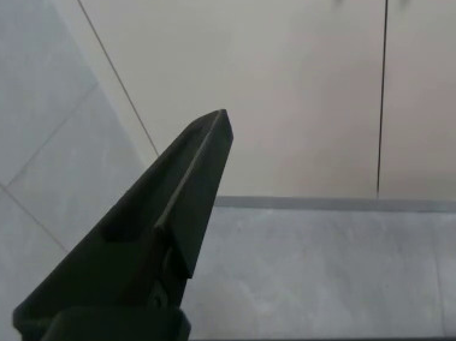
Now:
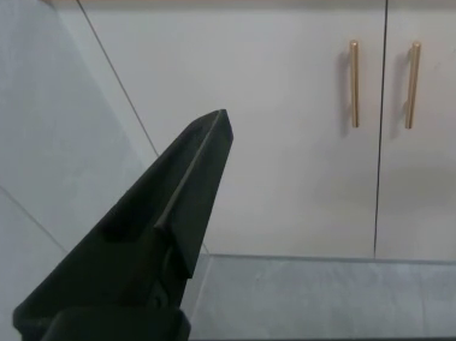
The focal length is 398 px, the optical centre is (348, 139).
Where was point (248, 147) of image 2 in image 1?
[215, 25]
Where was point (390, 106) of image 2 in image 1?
out of view
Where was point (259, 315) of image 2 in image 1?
[238, 269]
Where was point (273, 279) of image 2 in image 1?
[257, 230]
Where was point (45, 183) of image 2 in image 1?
out of view
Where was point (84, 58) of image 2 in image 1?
out of view
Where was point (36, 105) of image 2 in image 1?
out of view
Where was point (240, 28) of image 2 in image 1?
out of view
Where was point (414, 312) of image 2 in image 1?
[425, 266]
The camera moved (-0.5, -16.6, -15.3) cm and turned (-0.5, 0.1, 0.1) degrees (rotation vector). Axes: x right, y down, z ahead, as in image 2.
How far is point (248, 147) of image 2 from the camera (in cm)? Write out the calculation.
Match in image 1: (215, 25)
Lens distortion: small
Without the rotation = (215, 25) rotated by (0.5, -0.1, -0.1) degrees = (214, 21)
Shift in y = 21 − 147 = -126 px
Pixels from centre = 21 − 139 = -118 px
Depth = (focal length × move down − pixels from centre × move ahead) / shift = (398 × (-16.6) − (-118) × (-15.3)) / (-126) = (-6606.8 − 1805.4) / (-126) = -8412.2 / (-126) = 66.8 cm
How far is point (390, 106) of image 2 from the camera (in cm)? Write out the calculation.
Match in image 1: out of view, so can't triangulate
Estimated depth ≈ 59.0 cm
